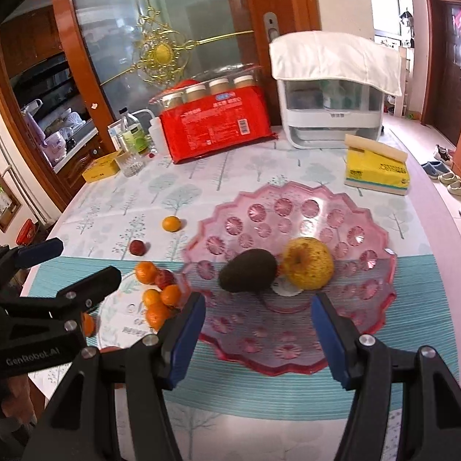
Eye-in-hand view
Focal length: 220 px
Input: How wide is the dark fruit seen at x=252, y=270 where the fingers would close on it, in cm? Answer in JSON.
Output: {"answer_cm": 7.3}
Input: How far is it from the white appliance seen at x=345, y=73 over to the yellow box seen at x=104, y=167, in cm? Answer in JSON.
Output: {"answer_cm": 78.4}
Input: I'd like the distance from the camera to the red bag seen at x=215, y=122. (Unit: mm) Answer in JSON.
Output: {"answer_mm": 517}
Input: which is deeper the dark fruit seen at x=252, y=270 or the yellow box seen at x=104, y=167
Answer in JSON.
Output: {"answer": "yellow box"}
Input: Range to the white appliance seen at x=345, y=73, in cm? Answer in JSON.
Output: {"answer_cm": 33.2}
